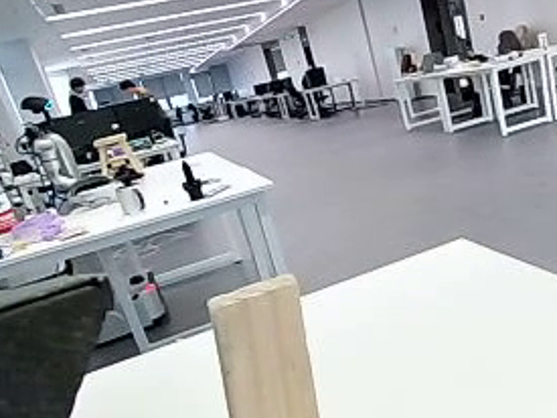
[INFO] 3D distance between the spot at <92, 238> and the spot at <67, 378>: 190.1 centimeters
[INFO] 3D distance between the spot at <154, 364> and the spot at <507, 279>: 49.3 centimeters
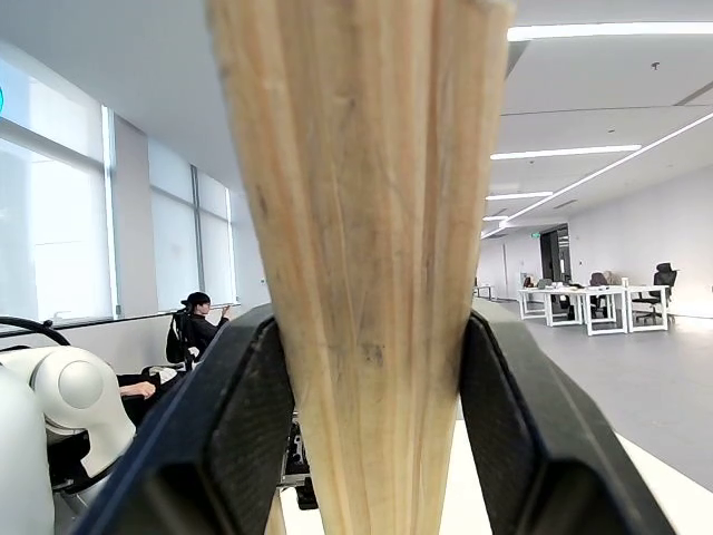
[INFO] 3D distance between the spot at <392, 210> and the spot at <330, 454>: 6.2 centimeters
[INFO] 3D distance between the spot at <462, 293> and the spot at <244, 388>: 4.8 centimeters
